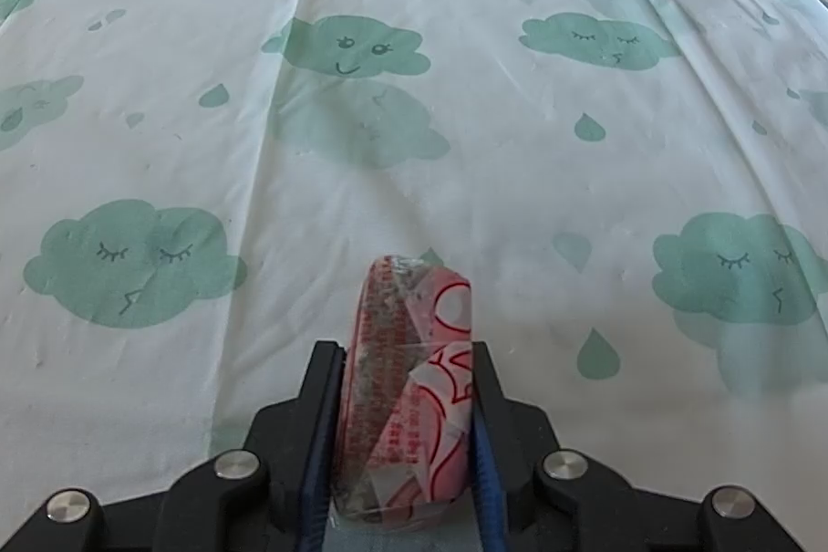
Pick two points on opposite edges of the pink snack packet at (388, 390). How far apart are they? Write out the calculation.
True size ≈ 2.3 cm
Edge pixels: (342, 386), (472, 398)
Apparent size = √((472 - 342)² + (398 - 386)²) = 131 px
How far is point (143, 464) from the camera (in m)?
0.113
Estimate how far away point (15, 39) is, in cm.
23.7
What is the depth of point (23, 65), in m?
0.220
